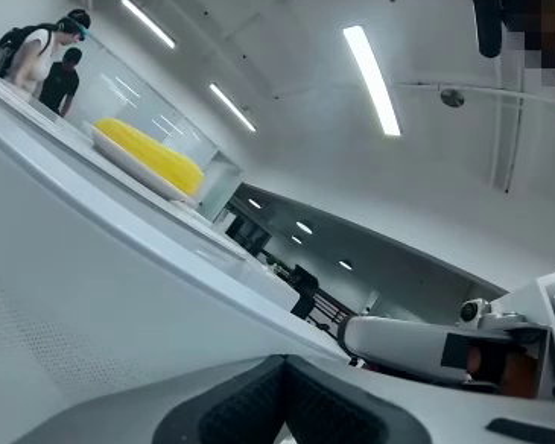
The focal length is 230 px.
What depth would a depth sensor at the camera report for the spot at pixel <169, 140> in m?
4.8
Guess how far the spot at pixel <399, 101> is from the lens. Use m.
2.8
Please report the distance between the lens and the spot at pixel <347, 99>. Use m.
3.5
is the spot at pixel <386, 277> nearer to camera compared to the spot at pixel <306, 84>
Answer yes or no.
no
what is distance between the spot at pixel <306, 84> and the spot at pixel <347, 99>
Use m.
0.8
